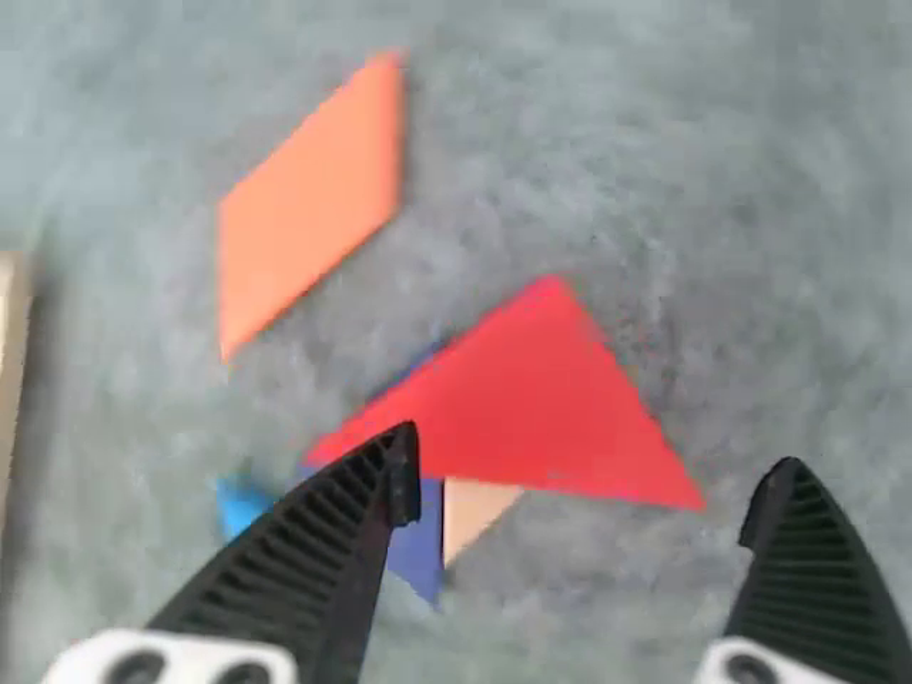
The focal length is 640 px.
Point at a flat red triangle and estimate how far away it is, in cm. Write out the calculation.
Position in the image: (527, 401)
Edge pixels: (505, 485), (528, 287)
Size in the image = sqrt((528 - 505)**2 + (485 - 287)**2) = 199 px
Actual size ~ 4.7 cm
Distance from the camera = focal length * actual size / size in the image = 640 * 4.7 / 199 = 15.1 cm
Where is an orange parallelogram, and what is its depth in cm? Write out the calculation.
Position in the image: (307, 207)
Edge pixels: (267, 159), (352, 250)
Size in the image = sqrt((352 - 267)**2 + (250 - 159)**2) = 125 px
Actual size ~ 2.6 cm
Distance from the camera = focal length * actual size / size in the image = 640 * 2.6 / 125 = 13.3 cm
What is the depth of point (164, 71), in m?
0.139
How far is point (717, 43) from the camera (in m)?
0.147
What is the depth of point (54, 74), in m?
0.137
